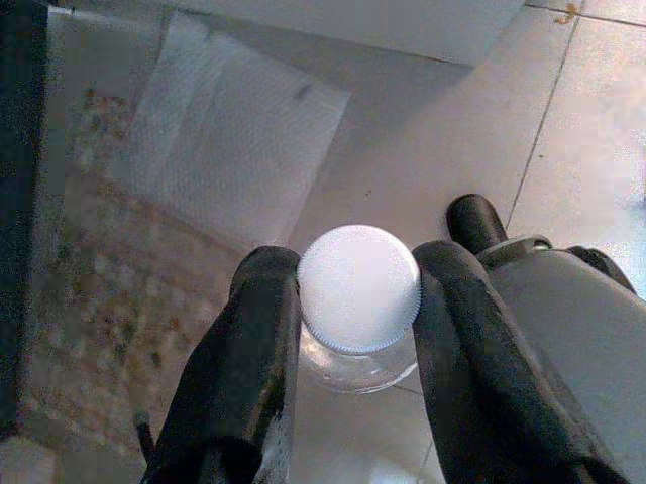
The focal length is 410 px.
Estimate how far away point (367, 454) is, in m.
0.719
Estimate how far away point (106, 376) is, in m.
0.820
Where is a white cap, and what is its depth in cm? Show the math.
Position in the image: (359, 284)
Endpoints: (352, 226), (367, 352)
Size in pixels = √((367 − 352)² + (352 − 226)²) = 127 px
Real size ≈ 2.8 cm
Depth = focal length × real size / size in pixels = 410 × 2.8 / 127 = 9.0 cm
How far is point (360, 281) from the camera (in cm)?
9.0
